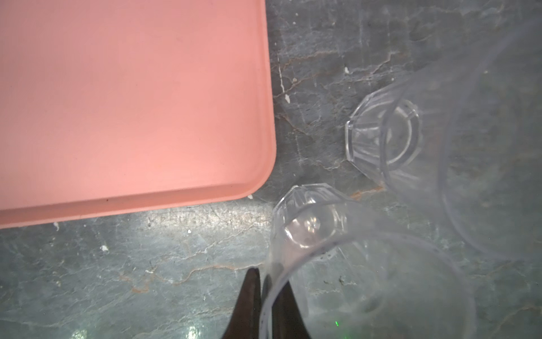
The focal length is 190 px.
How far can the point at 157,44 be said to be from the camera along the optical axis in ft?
0.42

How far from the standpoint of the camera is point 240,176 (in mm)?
150

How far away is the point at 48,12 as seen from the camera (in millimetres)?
122

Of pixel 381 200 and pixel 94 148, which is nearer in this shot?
pixel 94 148

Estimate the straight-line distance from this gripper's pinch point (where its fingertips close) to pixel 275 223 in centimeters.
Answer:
6.7

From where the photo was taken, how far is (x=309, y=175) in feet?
0.51

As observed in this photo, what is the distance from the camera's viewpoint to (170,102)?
13.7 centimetres

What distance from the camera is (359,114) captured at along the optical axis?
146 mm

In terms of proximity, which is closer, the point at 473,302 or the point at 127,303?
the point at 127,303

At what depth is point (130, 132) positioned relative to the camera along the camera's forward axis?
0.455 ft

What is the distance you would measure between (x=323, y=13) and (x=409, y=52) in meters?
0.07

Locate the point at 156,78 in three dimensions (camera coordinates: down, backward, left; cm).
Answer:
(-5.9, -13.3, 7.6)

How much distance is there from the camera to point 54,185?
0.466ft

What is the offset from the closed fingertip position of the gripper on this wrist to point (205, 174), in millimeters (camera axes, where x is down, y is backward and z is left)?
(-46, -53, 45)

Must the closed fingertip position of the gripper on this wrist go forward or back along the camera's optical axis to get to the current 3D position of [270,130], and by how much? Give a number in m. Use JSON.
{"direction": "forward", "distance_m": 0.040}

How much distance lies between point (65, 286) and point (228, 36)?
0.23 metres

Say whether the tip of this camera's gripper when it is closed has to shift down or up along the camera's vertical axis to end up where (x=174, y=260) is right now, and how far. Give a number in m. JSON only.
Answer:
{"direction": "down", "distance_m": 0.023}

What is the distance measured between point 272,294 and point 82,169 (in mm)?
161

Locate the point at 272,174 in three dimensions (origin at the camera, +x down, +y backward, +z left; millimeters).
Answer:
(5, -154, -6)

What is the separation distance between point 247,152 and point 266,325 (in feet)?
0.33

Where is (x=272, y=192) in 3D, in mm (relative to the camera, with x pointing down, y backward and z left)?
(19, -157, -7)

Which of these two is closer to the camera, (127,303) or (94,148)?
(94,148)

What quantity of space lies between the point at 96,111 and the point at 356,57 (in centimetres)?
19.2

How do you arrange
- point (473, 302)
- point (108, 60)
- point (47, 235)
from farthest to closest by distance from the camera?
point (473, 302), point (47, 235), point (108, 60)

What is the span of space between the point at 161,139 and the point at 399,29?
0.629ft

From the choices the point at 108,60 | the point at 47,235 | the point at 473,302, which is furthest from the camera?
the point at 473,302

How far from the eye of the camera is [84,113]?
0.441ft
